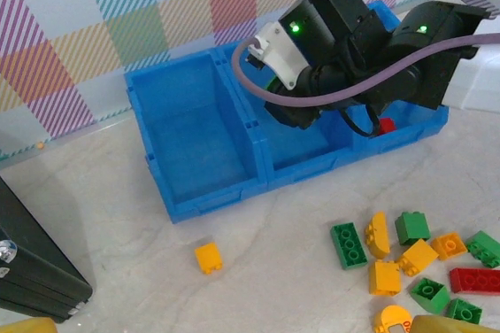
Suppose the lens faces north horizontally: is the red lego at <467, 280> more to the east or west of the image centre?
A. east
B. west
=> A.
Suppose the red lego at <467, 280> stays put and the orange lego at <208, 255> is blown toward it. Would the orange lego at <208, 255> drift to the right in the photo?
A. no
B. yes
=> B.
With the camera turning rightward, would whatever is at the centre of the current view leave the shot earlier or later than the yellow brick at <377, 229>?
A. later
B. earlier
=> B.
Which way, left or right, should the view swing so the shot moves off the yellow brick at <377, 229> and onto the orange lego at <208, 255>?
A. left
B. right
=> A.
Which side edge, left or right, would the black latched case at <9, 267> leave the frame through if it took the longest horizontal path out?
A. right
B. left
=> A.
